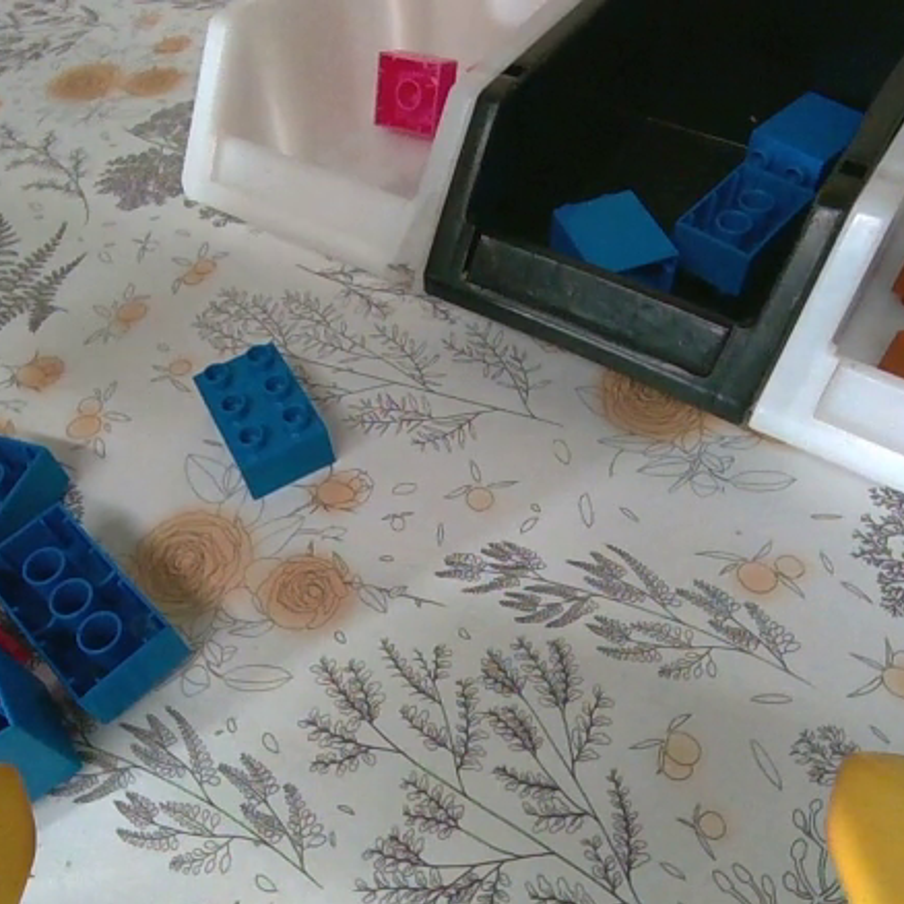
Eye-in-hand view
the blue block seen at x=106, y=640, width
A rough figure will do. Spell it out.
Three centimetres.
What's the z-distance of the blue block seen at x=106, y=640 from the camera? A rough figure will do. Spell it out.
Twenty-four centimetres.
